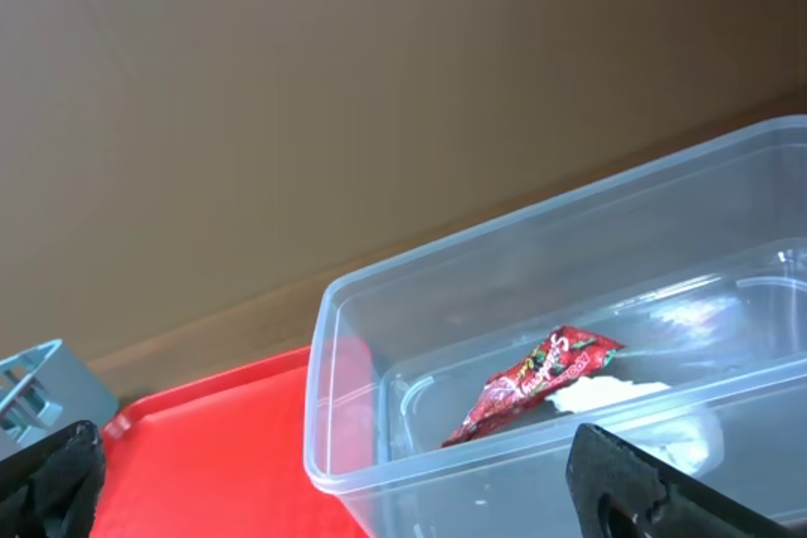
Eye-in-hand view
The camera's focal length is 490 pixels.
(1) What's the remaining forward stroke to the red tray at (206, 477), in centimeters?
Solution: 21.0 cm in the pointing direction.
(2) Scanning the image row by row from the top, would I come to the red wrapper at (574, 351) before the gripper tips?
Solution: Yes.
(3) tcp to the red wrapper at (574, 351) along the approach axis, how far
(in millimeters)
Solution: 198 mm along the approach axis.
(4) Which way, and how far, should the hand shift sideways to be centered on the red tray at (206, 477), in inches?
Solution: Around 4.1 in left.
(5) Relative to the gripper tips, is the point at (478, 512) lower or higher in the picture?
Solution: The point at (478, 512) is lower in the picture.
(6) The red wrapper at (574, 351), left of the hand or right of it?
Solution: Looks like right.
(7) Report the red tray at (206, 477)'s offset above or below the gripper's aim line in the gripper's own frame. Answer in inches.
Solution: Move 9.6 in down.
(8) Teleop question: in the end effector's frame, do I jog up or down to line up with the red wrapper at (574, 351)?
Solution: You'd move down.
